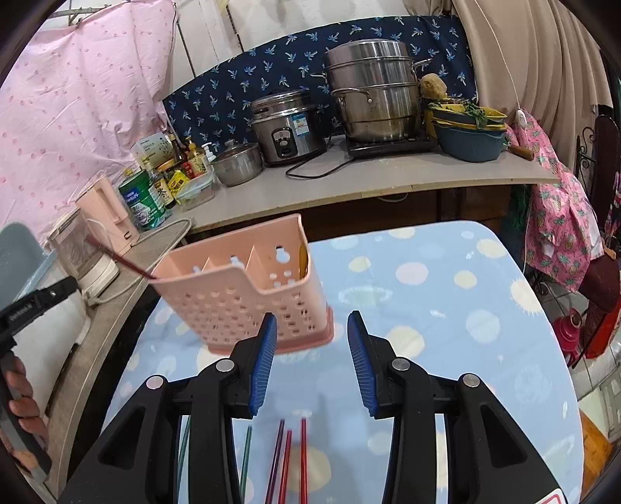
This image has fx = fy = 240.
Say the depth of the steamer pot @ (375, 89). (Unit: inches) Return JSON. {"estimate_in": 20.0}
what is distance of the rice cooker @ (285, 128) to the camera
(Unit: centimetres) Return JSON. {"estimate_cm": 69.8}
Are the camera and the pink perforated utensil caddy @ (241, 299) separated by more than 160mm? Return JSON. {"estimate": true}
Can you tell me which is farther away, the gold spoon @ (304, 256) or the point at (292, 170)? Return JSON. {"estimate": "point at (292, 170)"}
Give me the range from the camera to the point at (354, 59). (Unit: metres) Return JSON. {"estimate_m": 0.467}
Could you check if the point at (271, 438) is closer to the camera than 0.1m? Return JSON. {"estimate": false}
